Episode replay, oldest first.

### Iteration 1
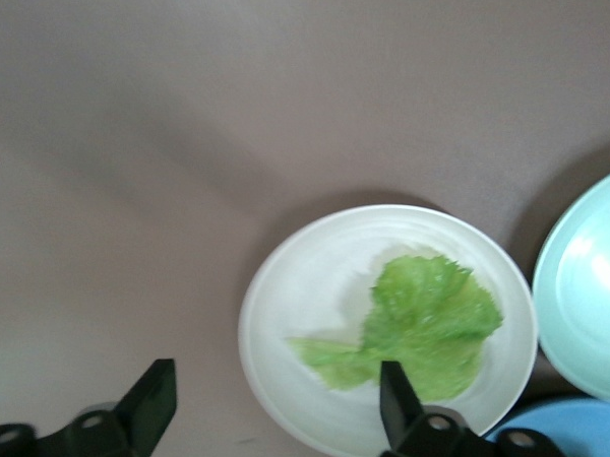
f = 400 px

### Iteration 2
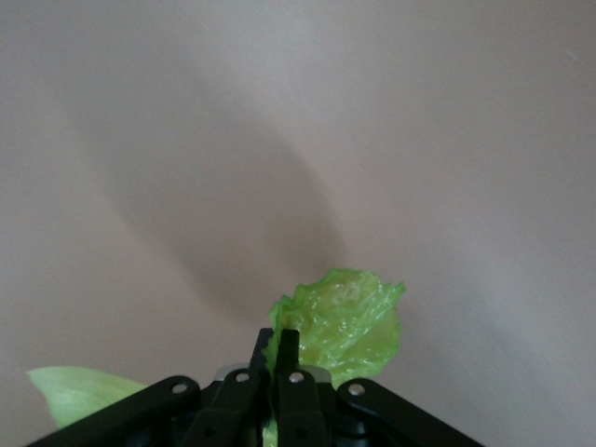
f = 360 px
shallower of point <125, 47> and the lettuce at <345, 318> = the lettuce at <345, 318>
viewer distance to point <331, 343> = 0.164 metres
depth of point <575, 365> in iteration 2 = 0.271 metres
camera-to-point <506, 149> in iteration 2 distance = 0.248 metres
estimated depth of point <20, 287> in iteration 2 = 0.313 metres
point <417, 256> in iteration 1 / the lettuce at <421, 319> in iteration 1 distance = 0.052 metres
